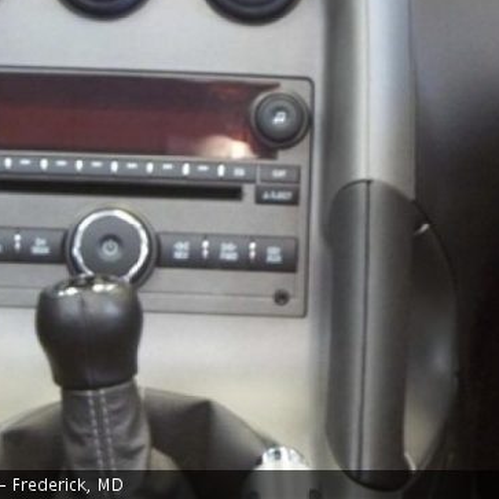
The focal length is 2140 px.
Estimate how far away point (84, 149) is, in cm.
104.4
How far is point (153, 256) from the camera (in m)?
1.04
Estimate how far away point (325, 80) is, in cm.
104.0
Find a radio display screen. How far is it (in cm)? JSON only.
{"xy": [107, 116], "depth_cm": 104.4}
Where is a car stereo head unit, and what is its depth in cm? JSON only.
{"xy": [114, 187], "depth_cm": 104.5}
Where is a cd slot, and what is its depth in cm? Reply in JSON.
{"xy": [112, 187], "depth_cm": 104.5}
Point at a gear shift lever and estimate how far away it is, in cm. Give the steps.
Pixel: (96, 373)
Edges: (81, 276), (112, 472)
Span in the image = √((112 - 81)² + (472 - 276)²) = 198 px
Real span ≈ 8.4 cm
Depth = focal length · real span / span in the image = 2140 · 8.4 / 198 = 90.8 cm
